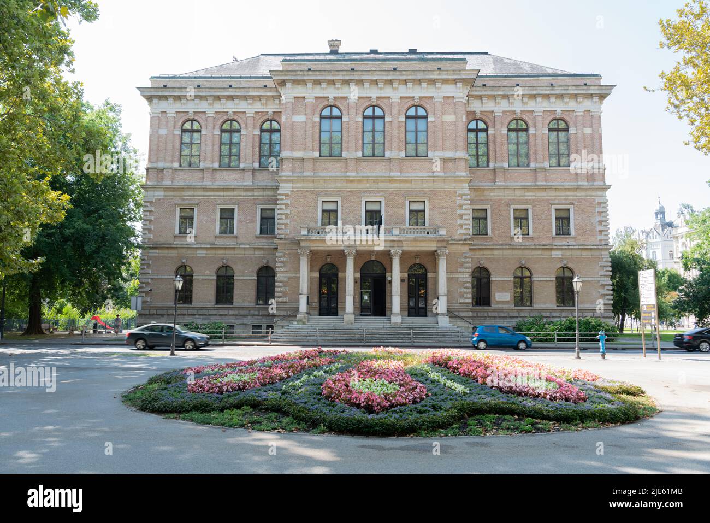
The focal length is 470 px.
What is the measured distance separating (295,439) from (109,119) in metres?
38.6

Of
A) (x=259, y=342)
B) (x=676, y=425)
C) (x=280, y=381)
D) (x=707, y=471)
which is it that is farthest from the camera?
(x=259, y=342)

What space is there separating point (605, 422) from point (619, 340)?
31693 mm

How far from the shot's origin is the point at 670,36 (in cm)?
1609

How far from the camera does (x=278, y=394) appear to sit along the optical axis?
10.3m

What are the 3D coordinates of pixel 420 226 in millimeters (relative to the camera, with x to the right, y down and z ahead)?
(4692, -2492, 33656)

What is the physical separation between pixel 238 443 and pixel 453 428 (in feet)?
12.0

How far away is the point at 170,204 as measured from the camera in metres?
37.9

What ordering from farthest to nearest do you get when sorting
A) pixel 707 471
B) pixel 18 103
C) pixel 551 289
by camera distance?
pixel 551 289
pixel 18 103
pixel 707 471

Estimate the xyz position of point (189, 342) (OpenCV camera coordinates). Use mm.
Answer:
(-9672, 4748, 27547)

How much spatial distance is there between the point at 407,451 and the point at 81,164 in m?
34.2

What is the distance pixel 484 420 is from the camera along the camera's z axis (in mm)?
8672

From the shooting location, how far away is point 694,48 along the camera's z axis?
1584 cm

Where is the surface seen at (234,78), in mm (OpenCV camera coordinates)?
(-9989, -15130, 39156)

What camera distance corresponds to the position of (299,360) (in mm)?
13406

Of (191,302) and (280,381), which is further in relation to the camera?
(191,302)

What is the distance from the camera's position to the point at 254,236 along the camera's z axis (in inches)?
1478

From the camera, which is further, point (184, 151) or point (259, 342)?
point (184, 151)

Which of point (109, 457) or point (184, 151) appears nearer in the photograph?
point (109, 457)

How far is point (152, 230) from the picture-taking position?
3772cm

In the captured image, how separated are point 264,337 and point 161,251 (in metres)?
11.8

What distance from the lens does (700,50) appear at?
51.7 feet

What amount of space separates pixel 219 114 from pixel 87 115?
31.6 ft
